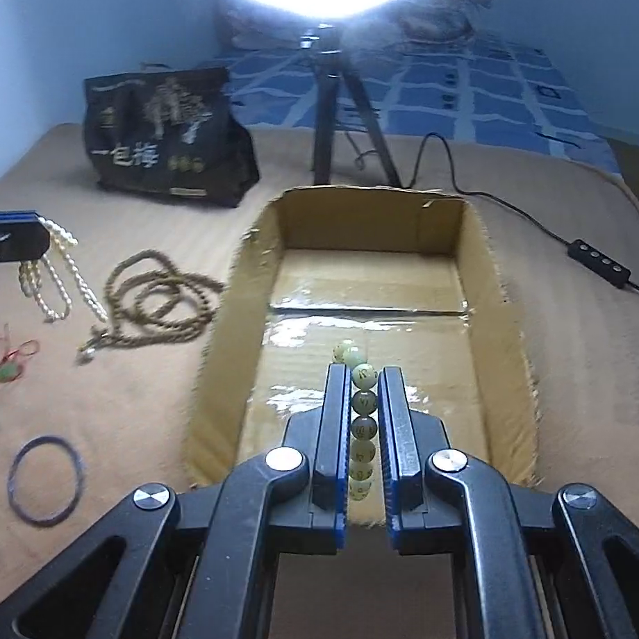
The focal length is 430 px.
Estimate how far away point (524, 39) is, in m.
1.364
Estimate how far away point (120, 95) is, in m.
0.432
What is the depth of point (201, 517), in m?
0.062
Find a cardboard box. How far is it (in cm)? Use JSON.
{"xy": [393, 271], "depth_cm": 36.9}
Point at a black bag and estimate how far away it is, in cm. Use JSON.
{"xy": [162, 133], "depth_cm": 44.1}
